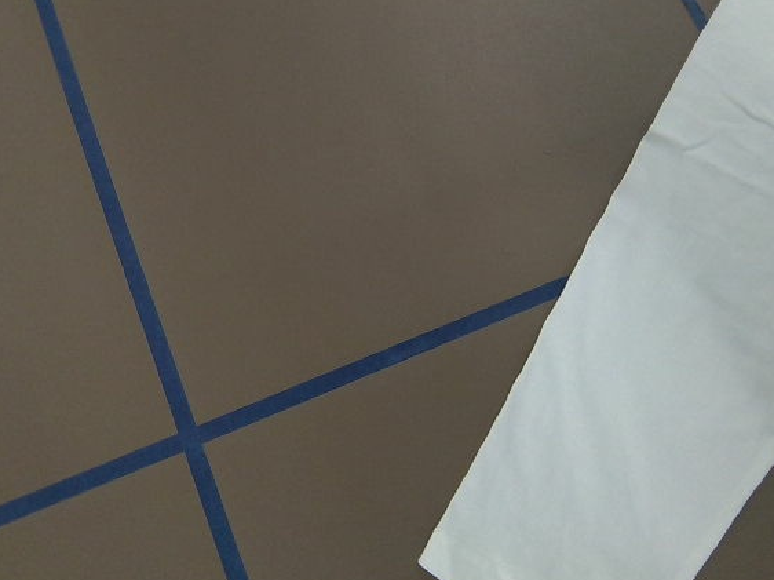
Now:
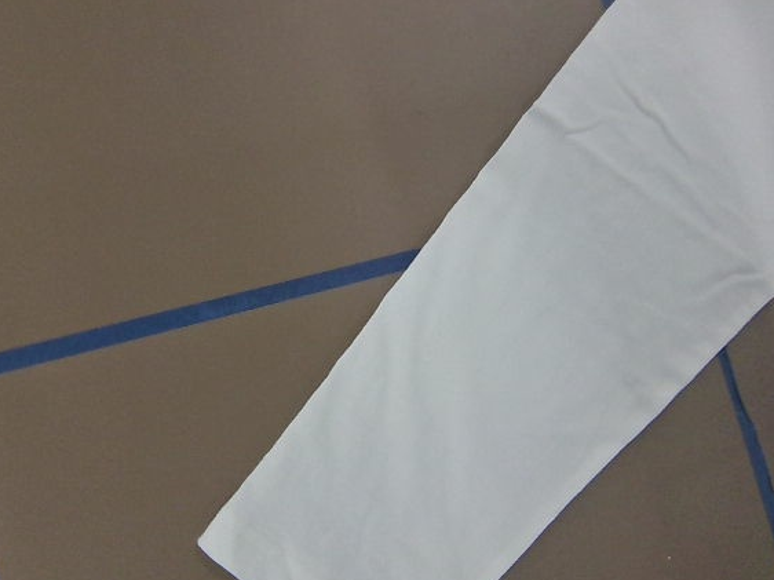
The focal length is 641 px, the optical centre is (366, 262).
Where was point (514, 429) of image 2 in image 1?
[685, 430]
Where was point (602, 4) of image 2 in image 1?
[696, 27]
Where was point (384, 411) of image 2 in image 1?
[562, 426]
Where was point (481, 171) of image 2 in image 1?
[612, 197]
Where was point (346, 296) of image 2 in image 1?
[510, 327]
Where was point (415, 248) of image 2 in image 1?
[564, 276]
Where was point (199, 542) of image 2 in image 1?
[419, 561]
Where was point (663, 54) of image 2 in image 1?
[762, 62]
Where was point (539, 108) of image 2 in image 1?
[654, 131]
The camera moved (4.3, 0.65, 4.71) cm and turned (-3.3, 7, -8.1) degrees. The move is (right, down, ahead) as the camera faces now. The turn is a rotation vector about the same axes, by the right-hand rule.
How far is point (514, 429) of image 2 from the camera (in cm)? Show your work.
In image 1: (685, 430)
Lens distortion: small
With the camera's turn undone = (685, 430) rotated by (3.3, -7, 8.1) degrees = (567, 419)
Parallax in x = 567 − 514 = 53 px
Pixels from centre = 567 − 366 = 201 px
Depth = (focal length × move right − pixels from centre × move ahead) / parallax = (641 × 4.3 − 201 × 4.71) / 53 = (2756.3 − 946.71) / 53 = 1809.59 / 53 = 34.1 cm
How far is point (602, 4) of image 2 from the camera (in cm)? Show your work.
In image 1: (696, 27)
Lens distortion: small
With the camera's turn undone = (696, 27) rotated by (3.3, -7, 8.1) degrees = (639, 41)
Parallax in x = 639 − 602 = 37 px
Pixels from centre = 639 − 366 = 273 px
Depth = (focal length × move right − pixels from centre × move ahead) / parallax = (641 × 4.3 − 273 × 4.71) / 37 = (2756.3 − 1285.83) / 37 = 1470.47 / 37 = 39.7 cm
